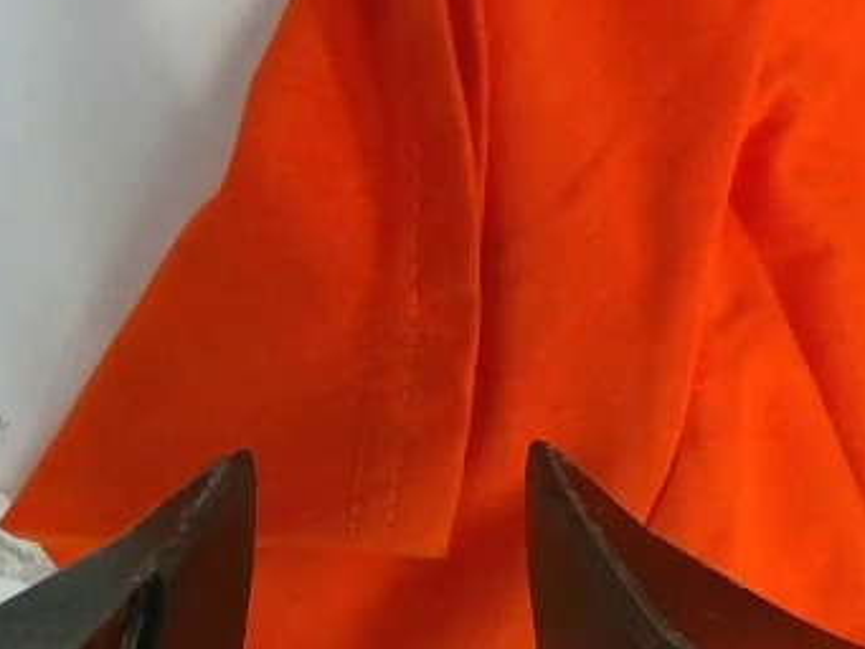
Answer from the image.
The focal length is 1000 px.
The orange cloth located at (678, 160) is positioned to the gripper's right.
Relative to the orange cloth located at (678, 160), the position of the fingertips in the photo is lower.
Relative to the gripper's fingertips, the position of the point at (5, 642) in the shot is lower.
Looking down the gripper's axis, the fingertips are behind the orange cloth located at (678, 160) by 4.9 cm.
